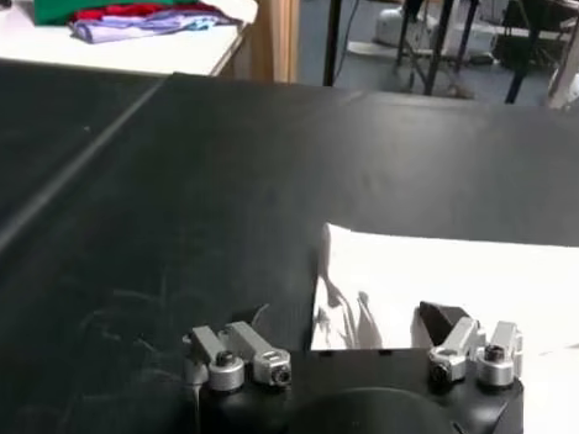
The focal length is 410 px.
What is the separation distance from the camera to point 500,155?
1.325 ft

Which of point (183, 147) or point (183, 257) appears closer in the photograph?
point (183, 257)

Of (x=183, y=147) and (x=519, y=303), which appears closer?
(x=519, y=303)

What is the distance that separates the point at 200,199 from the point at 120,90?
0.805 ft

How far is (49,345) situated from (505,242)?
0.306m

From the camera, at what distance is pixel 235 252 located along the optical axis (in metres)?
0.285

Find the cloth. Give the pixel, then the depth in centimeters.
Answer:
(529, 296), 25.9 centimeters

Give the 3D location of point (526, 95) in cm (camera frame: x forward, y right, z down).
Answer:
(274.3, 170.6, -87.6)

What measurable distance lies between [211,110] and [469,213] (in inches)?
11.68

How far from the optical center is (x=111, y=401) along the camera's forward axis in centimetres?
20.4

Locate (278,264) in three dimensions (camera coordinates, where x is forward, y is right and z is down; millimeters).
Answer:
(277, -7, 32)

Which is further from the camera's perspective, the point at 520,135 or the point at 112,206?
the point at 520,135

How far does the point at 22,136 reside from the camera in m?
0.403

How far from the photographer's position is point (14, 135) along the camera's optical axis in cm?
40.4

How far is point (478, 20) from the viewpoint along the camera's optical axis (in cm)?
368.0

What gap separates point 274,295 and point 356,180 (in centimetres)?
14.8

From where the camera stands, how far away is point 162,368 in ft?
0.714

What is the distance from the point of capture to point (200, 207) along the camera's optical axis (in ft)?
1.061
